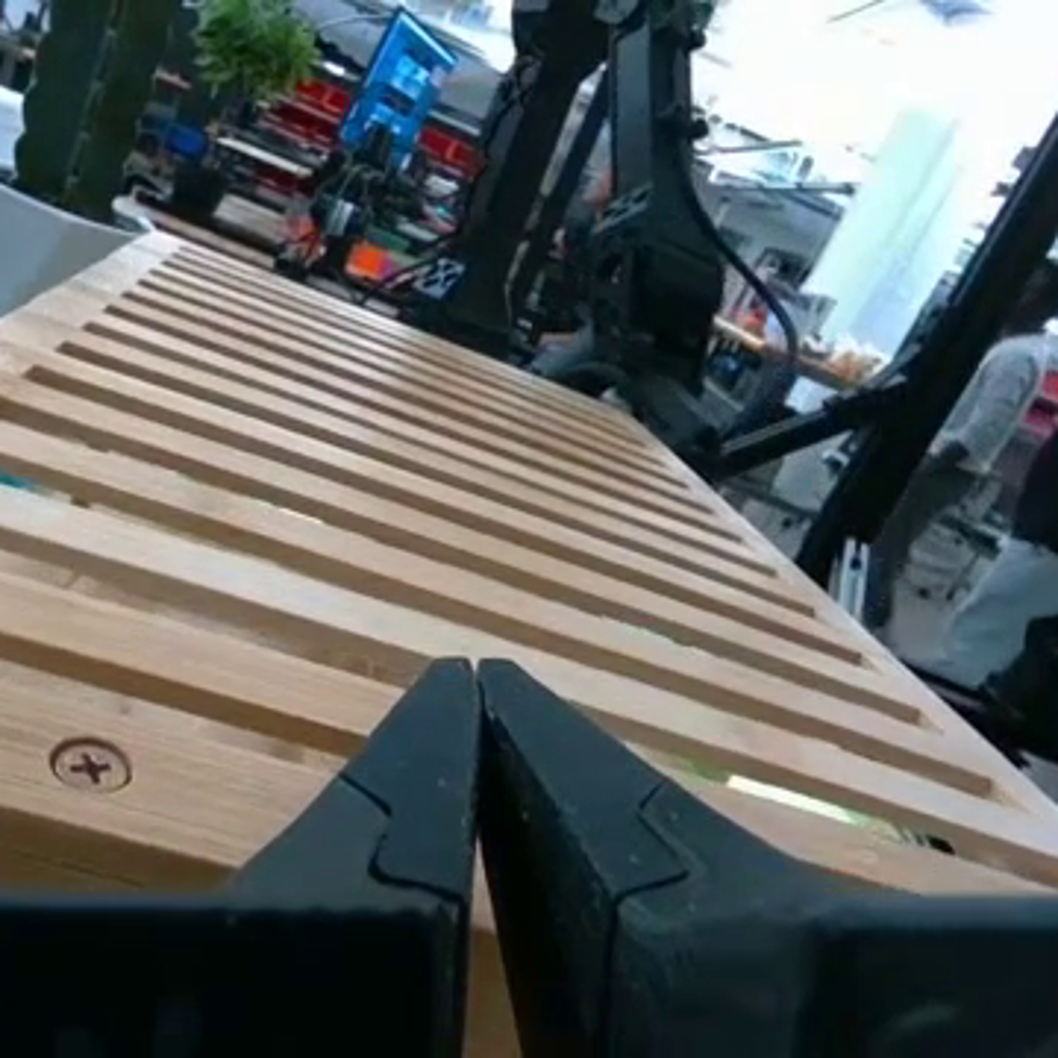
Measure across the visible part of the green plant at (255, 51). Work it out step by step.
Physical span: about 22.5 cm
Endpoints: (198, 51), (315, 51)
Span in pixels = 315 - 198 = 117 px
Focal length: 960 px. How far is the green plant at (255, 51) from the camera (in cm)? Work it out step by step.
Depth = focal length * physical span / span in pixels = 960 * 22.5 / 117 = 184.6 cm
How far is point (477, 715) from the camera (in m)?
0.088
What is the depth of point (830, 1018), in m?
0.037
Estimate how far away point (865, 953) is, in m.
0.035
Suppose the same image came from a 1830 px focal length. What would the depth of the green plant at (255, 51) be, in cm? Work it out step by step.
Depth = focal length * physical span / span in pixels = 1830 * 22.5 / 117 = 351.9 cm
